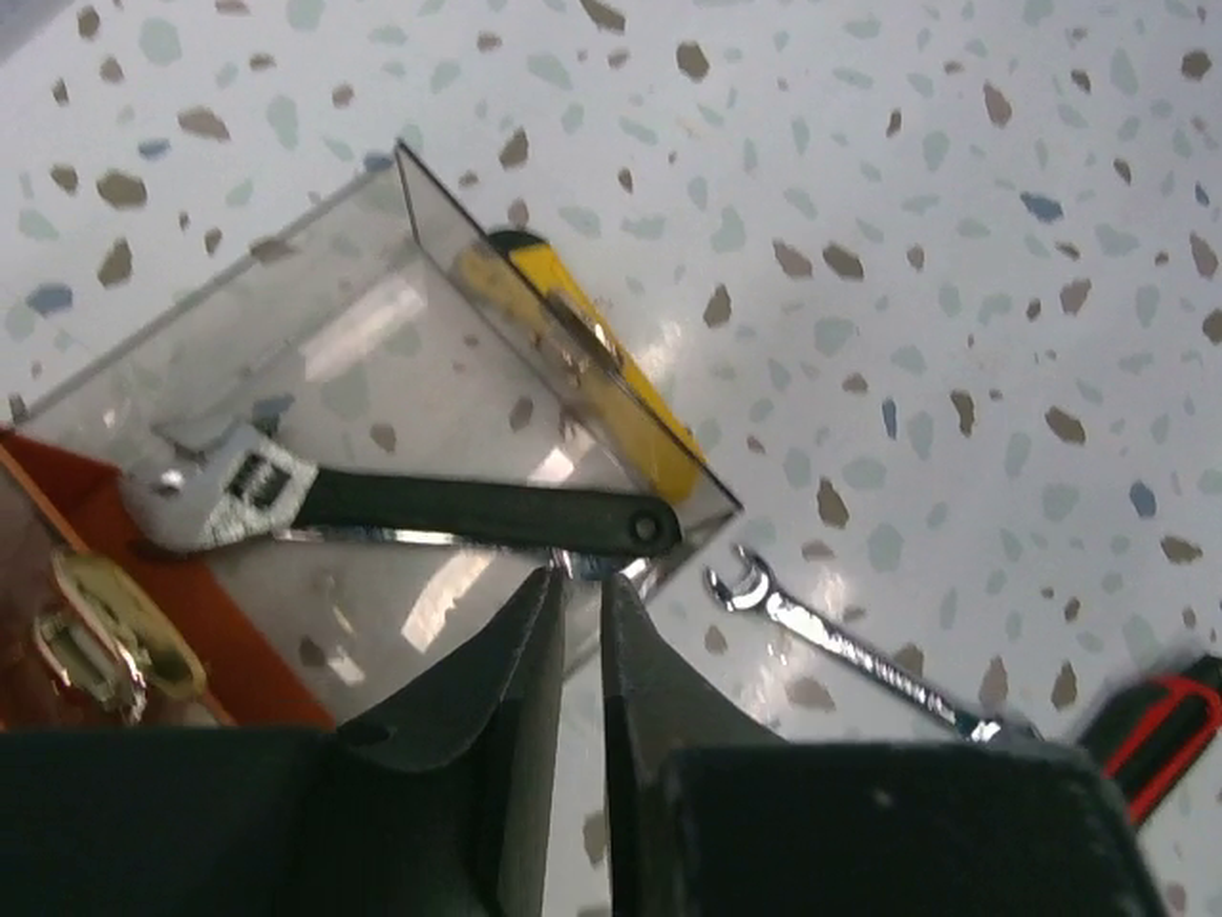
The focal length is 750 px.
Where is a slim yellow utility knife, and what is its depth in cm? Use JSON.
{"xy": [611, 383], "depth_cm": 24.9}
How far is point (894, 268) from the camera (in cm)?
32.2
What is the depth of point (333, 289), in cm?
28.9
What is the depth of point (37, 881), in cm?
3.0
